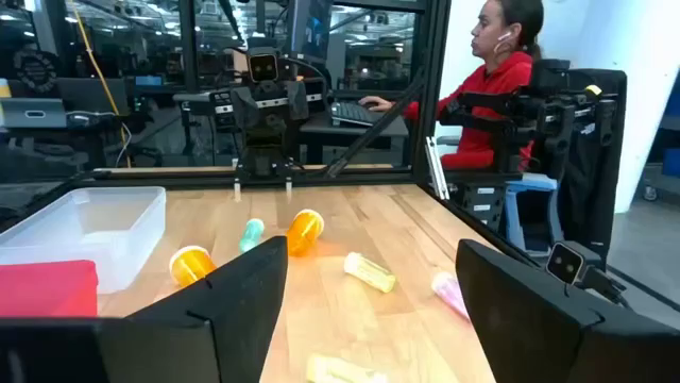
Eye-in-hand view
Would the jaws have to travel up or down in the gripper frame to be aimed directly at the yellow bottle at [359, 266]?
It's down in the gripper's frame.
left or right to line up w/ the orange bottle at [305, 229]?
Pretty sure it's left.
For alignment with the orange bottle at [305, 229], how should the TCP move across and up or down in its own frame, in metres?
You'd move 0.066 metres left and 0.163 metres down.
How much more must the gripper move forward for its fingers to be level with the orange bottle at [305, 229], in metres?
I'd say 0.360 metres.
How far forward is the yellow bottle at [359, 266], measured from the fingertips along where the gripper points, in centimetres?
The yellow bottle at [359, 266]: 29.6 centimetres.
